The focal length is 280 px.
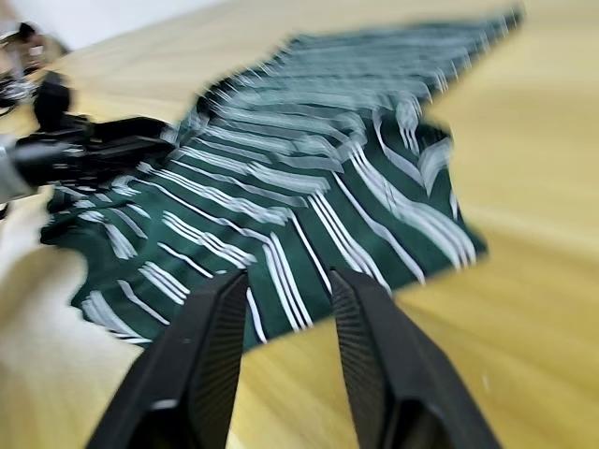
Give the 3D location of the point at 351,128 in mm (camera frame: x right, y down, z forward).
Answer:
(43, -88, 221)

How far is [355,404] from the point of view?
2.79 inches

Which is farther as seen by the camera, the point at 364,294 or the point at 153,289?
the point at 153,289

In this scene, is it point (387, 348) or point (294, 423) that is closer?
point (387, 348)

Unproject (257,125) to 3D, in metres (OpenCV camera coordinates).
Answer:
(-0.039, -0.117, 0.288)

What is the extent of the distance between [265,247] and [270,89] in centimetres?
23.2

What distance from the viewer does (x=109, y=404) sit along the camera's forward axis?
0.054 meters

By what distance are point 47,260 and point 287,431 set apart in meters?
0.295

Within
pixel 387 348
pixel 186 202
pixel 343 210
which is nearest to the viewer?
pixel 387 348

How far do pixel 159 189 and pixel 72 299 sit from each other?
0.117m

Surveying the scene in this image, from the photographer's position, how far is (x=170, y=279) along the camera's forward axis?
0.198 m

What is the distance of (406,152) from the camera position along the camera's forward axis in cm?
19.1

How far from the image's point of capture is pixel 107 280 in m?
0.220

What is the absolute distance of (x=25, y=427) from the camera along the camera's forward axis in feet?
0.561

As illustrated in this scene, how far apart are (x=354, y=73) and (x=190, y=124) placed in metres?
0.194

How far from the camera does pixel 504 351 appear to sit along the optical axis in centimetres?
11.5

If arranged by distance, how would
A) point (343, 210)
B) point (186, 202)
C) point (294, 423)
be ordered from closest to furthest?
point (294, 423) < point (343, 210) < point (186, 202)

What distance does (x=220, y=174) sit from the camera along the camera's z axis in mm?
255

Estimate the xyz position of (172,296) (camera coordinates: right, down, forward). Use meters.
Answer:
(-0.082, 0.037, 0.190)

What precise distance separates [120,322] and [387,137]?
225mm

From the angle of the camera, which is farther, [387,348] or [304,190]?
[304,190]

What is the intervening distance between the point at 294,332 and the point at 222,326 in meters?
0.083

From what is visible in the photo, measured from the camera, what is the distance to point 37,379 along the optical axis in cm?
19.2
